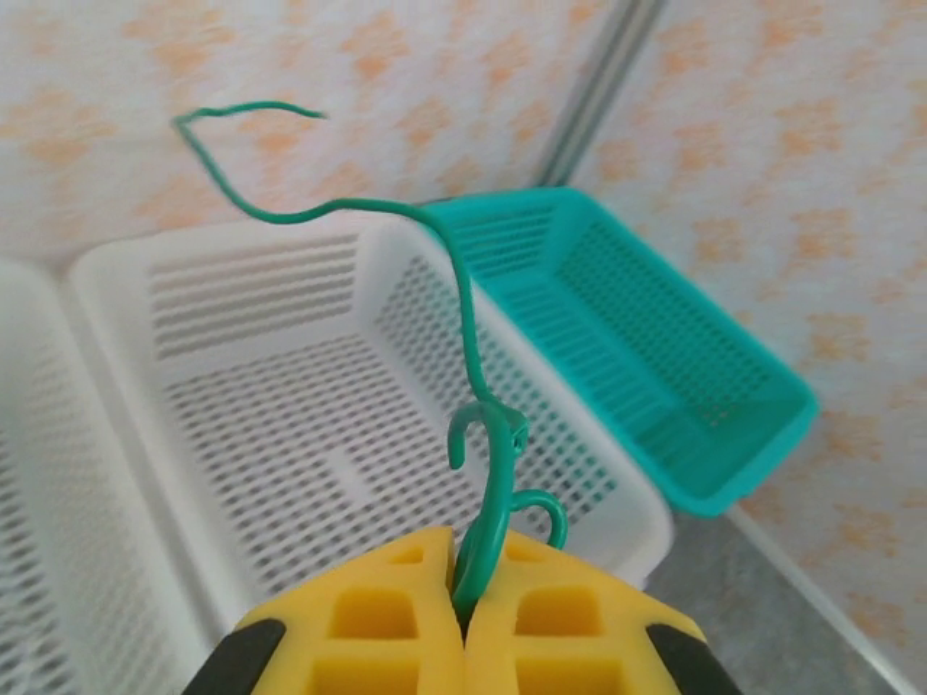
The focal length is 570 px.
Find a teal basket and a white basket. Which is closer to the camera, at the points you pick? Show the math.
Teal basket: at (700, 404), depth ~ 60.1 cm
White basket: at (97, 618), depth ~ 28.8 cm
Comparison: 28.8 < 60.1
Answer: white basket
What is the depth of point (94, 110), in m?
0.34
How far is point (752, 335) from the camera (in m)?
0.57
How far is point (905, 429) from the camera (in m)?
0.49
